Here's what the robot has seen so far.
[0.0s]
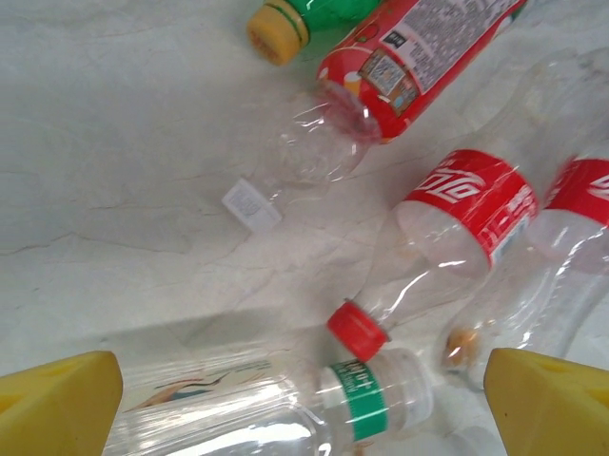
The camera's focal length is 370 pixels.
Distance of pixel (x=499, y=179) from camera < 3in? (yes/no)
No.
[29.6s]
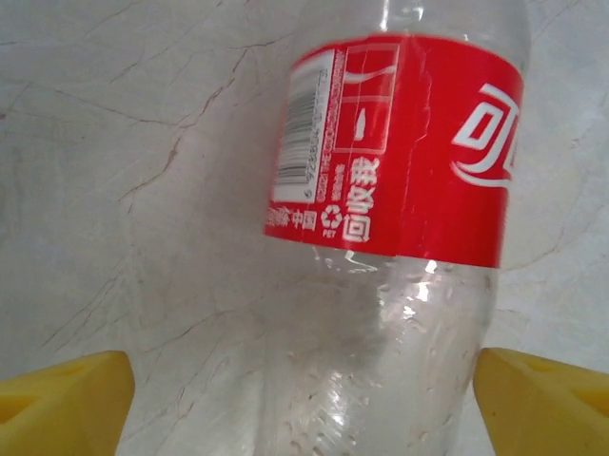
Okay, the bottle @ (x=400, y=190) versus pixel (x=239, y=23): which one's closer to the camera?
bottle @ (x=400, y=190)
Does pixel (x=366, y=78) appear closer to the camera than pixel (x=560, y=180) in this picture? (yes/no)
Yes.
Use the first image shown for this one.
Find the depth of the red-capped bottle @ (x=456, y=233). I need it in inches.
7.3
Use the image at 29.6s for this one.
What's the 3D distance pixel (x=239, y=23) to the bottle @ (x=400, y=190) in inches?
3.7
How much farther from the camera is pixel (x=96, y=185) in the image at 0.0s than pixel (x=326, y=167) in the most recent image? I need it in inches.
4.8
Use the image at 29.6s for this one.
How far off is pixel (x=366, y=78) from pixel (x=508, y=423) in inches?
3.1
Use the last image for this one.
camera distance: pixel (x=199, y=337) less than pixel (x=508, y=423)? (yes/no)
No.
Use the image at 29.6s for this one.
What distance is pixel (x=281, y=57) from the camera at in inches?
5.1
